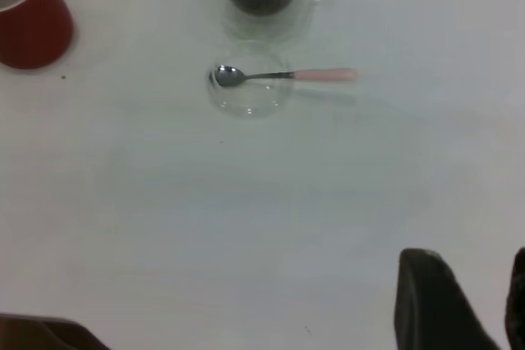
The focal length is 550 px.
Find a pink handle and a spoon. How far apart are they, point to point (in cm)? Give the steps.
Pink handle: pixel (336, 75), depth ~ 56.6 cm
Spoon: pixel (228, 76), depth ~ 56.6 cm
Offset across the image ~ 11.0 cm
Depth offset = 56.6 - 56.6 = 0.0 cm
Straight-line distance = sqrt(offset across the image**2 + depth offset**2) = sqrt(11.0**2 + 0.0**2) = 11.0 cm
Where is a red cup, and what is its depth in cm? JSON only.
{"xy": [20, 18], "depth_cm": 52.4}
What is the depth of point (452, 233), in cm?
47.7
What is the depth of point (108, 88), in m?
0.574
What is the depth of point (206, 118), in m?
0.550
